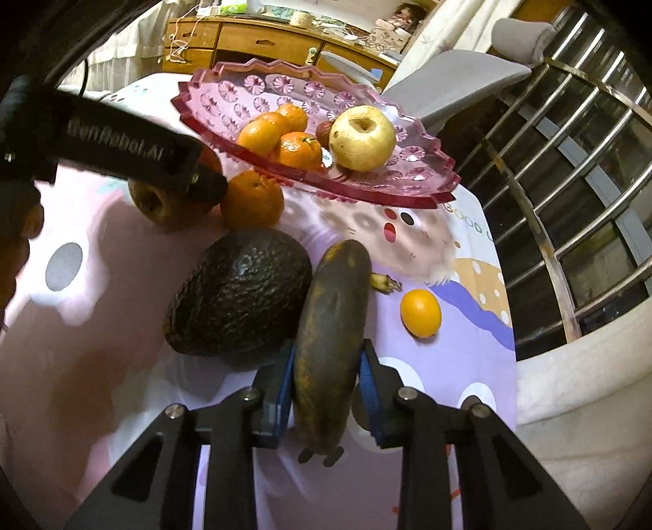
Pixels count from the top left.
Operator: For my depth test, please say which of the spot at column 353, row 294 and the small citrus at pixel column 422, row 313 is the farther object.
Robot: The farther one is the small citrus at pixel column 422, row 313.
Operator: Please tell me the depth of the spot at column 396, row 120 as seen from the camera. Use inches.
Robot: It's roughly 10.3 inches from the lens.
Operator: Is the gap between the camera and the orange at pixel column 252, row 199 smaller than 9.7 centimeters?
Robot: No
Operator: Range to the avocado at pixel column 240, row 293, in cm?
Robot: The avocado at pixel column 240, row 293 sits about 9.8 centimeters away.
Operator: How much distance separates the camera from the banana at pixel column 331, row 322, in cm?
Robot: It's 10.0 centimeters away.
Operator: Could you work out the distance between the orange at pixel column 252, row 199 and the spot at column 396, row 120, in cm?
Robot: roughly 23.4 centimeters
